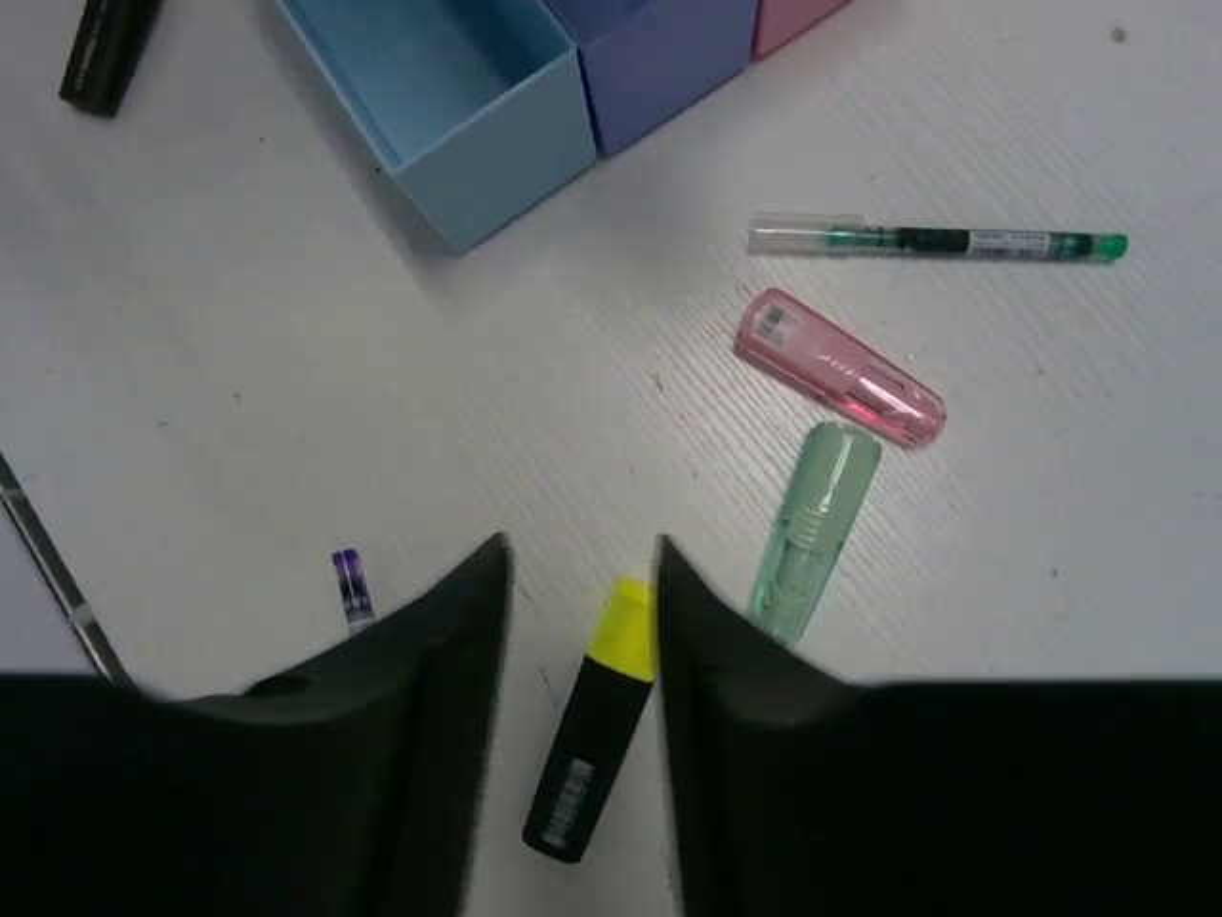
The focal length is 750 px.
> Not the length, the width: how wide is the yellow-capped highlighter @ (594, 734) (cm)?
2.7
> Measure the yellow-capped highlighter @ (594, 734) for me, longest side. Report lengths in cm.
10.5
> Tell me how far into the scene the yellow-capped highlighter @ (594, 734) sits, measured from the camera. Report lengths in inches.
10.7
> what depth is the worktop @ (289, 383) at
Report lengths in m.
0.313
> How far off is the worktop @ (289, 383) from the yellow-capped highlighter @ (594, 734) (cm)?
19.0
